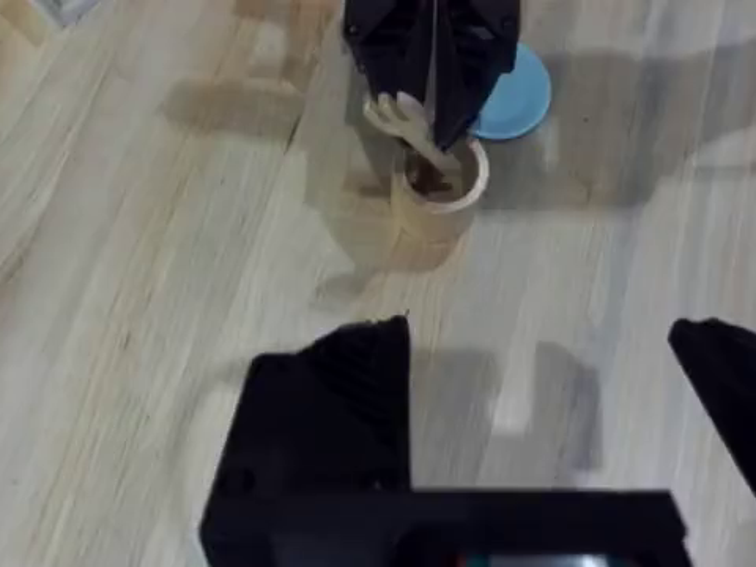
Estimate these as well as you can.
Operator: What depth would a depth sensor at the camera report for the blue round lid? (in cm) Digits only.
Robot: 40.8
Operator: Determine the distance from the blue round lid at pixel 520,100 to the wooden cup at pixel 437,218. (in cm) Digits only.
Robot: 13.0
